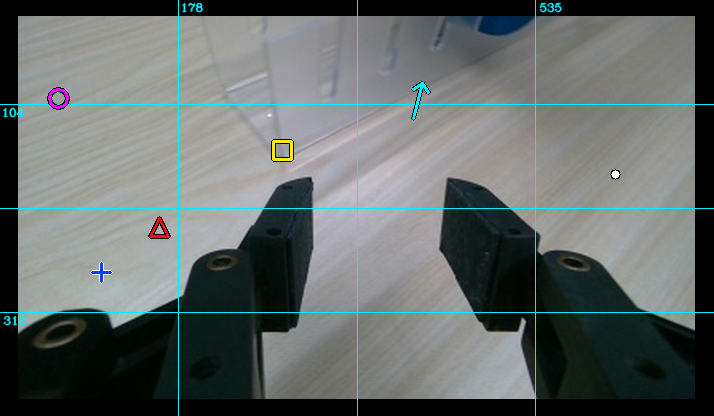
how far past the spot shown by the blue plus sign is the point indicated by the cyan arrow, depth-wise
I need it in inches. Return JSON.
{"answer_in": 3.0}
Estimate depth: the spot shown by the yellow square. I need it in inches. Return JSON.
{"answer_in": 6.9}
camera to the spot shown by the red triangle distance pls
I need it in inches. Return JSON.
{"answer_in": 6.2}
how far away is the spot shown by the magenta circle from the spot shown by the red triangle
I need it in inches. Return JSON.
{"answer_in": 4.5}
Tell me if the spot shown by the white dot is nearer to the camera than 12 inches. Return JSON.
{"answer": true}
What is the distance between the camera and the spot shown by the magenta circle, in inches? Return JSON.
{"answer_in": 7.7}
